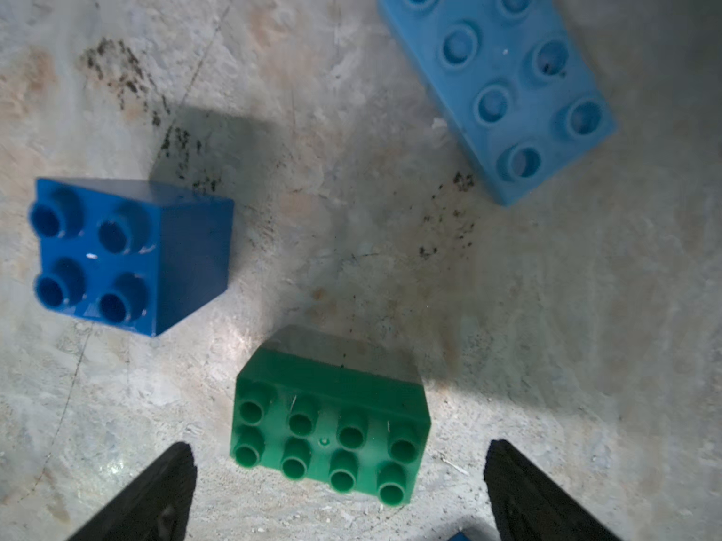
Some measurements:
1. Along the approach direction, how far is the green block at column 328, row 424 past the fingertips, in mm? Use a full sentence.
Depth-wise, along the approach, the green block at column 328, row 424 lies in front of the fingers by 9 mm.
